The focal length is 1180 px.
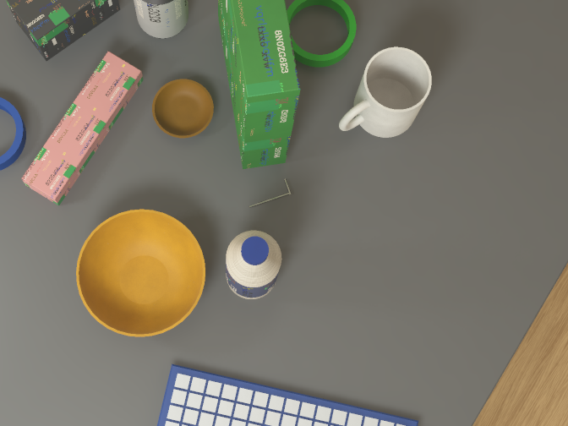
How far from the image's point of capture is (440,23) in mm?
1523

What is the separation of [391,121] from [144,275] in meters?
0.352

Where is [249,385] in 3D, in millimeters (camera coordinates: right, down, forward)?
(-41, 205, 1402)

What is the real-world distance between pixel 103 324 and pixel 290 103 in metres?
0.352

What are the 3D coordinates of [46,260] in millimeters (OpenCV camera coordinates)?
(-289, 58, 1434)

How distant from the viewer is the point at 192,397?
4.568ft

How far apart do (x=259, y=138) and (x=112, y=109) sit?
212mm

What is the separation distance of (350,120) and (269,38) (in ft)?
0.797

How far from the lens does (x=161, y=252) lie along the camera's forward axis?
4.714 feet

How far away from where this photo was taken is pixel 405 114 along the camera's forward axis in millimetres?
1393

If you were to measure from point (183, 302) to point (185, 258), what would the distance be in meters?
0.054

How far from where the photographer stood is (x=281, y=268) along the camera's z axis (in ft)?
4.746

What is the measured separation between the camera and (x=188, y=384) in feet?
4.578

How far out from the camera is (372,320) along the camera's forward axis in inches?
56.66

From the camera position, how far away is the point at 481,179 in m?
1.483

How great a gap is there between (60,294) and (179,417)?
0.209 meters

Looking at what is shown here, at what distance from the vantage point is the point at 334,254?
1453mm

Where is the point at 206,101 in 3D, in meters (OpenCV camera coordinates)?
(-0.097, -0.140, 1.473)
